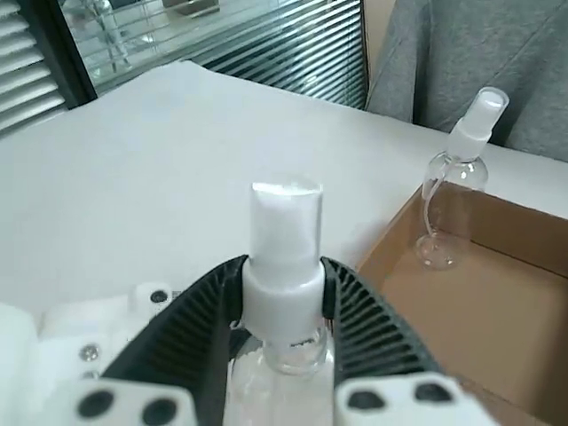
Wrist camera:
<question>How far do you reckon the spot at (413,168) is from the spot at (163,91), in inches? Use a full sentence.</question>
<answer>Between the spot at (413,168) and the spot at (163,91), the distance is 18.2 in.</answer>
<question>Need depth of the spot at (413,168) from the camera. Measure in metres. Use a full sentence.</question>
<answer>In this image, the depth of the spot at (413,168) is roughly 0.480 m.</answer>
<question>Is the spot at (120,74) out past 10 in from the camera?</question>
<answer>yes</answer>
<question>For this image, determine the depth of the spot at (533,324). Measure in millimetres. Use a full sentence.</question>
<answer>The spot at (533,324) appears at a camera distance of 305 mm.</answer>
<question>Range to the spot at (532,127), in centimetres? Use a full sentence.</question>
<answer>The depth of the spot at (532,127) is 45.2 cm.</answer>
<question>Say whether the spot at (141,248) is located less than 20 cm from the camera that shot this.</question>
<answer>no</answer>
